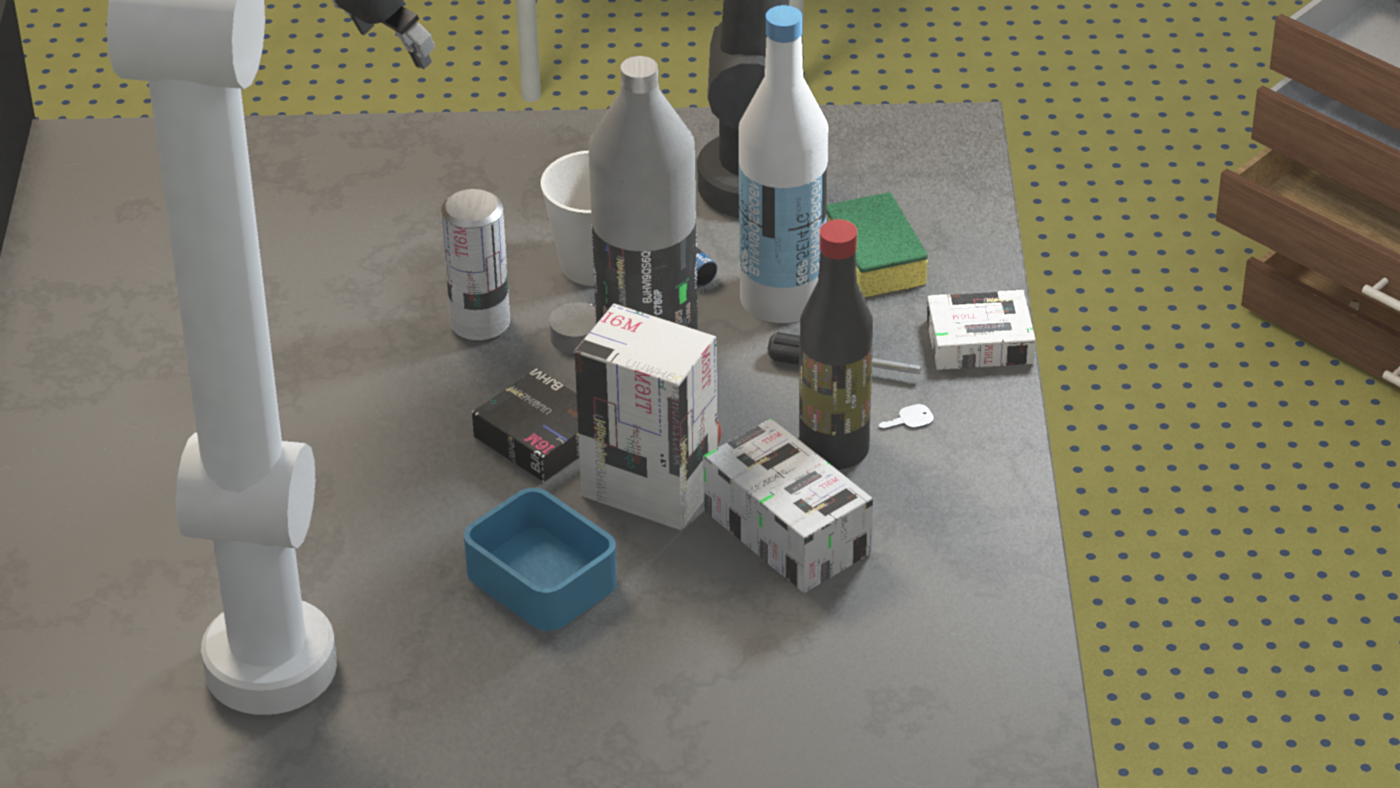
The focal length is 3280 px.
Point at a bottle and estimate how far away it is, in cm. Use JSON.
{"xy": [781, 180], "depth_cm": 279.6}
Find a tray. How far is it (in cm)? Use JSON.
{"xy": [540, 558], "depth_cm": 267.1}
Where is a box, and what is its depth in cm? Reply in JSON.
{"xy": [531, 425], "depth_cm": 275.5}
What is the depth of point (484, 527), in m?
2.654
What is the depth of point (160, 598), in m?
2.646
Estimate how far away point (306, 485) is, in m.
2.464
